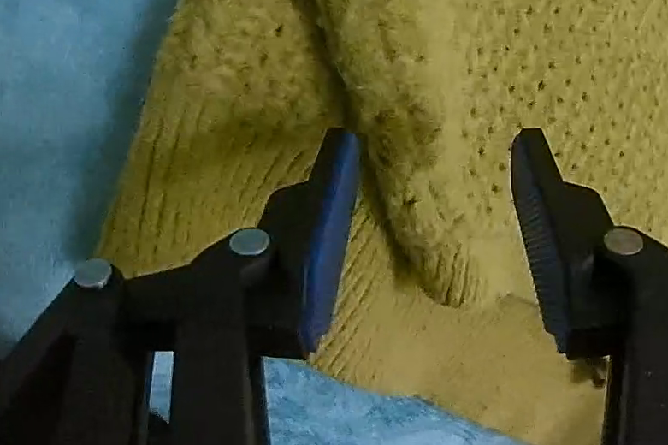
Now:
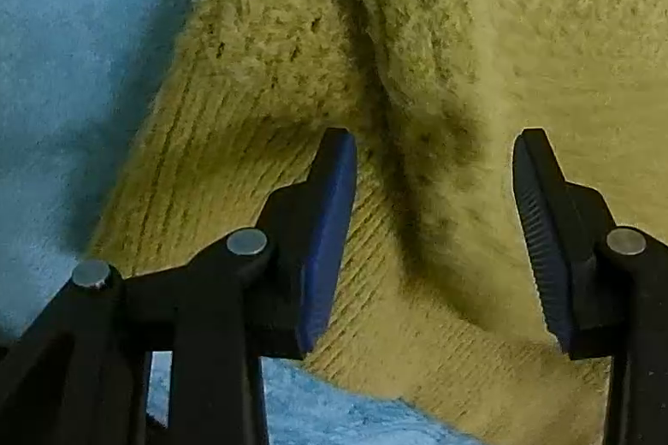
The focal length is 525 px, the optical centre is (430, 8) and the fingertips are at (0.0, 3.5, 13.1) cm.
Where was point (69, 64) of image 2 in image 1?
[65, 90]
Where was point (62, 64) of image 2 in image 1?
[59, 90]
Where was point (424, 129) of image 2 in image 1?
[377, 109]
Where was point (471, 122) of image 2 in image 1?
[426, 101]
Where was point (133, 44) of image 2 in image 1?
[122, 65]
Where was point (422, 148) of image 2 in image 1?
[378, 128]
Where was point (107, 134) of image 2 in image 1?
[105, 151]
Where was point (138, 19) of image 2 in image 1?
[124, 42]
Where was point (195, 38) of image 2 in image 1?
[171, 54]
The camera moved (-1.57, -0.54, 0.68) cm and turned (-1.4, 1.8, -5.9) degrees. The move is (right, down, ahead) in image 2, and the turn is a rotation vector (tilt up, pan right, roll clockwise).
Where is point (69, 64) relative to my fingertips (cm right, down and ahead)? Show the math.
Match in image 1: (65, 90)
Lens distortion: too large to triangulate
Depth ≈ 11.7 cm
Right of the camera ≈ -9.8 cm
Down from the camera ≈ 1.5 cm
Offset = (right, down, depth) - fingertips = (-9.8, 1.5, 11.7) - (0.0, 3.5, 13.1) = (-9.8, -2.0, -1.4) cm
Would closing now pinch that exact spot? no
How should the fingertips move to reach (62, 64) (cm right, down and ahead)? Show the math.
Match in image 1: (59, 90)
Lens distortion: too large to triangulate
Depth ≈ 11.6 cm
Right of the camera ≈ -9.9 cm
Down from the camera ≈ 1.5 cm
Offset = (right, down, depth) - fingertips = (-9.9, 1.5, 11.6) - (0.0, 3.5, 13.1) = (-9.9, -2.0, -1.5) cm
Would closing now pinch that exact spot? no
